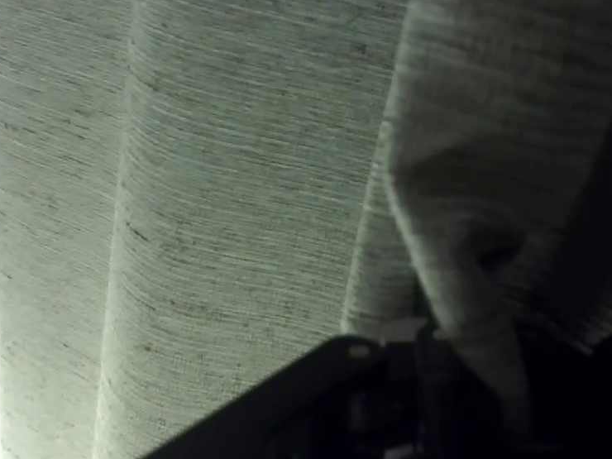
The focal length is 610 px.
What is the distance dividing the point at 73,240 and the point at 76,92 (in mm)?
113

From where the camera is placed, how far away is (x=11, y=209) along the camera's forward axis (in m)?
0.503

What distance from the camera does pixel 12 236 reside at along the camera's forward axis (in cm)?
51.2

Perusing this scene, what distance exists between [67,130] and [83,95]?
0.105ft

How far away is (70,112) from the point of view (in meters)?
0.437

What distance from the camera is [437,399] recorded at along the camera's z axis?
3.88 inches

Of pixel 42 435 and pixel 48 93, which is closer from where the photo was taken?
pixel 48 93

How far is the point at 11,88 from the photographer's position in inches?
18.24

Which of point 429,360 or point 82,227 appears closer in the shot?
point 429,360

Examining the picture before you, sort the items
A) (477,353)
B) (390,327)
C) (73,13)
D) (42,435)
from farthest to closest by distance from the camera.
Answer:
(42,435) → (73,13) → (390,327) → (477,353)

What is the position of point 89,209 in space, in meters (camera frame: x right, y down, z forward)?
(-0.158, -0.014, 0.452)

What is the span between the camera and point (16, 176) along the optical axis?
0.487 m

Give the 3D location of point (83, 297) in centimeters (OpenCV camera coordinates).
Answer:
(-17.3, 5.3, 48.1)

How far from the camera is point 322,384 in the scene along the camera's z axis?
110 mm

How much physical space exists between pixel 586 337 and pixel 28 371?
52.9 centimetres

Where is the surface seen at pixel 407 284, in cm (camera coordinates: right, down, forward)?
(2.4, 1.3, 14.1)

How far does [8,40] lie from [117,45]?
0.110m

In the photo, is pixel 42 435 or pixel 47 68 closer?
pixel 47 68

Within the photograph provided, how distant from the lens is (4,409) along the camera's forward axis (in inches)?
23.35

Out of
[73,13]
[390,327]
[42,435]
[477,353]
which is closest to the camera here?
[477,353]

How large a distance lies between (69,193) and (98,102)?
78 millimetres

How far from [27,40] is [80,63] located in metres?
0.055

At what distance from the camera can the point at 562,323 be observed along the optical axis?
0.138 m
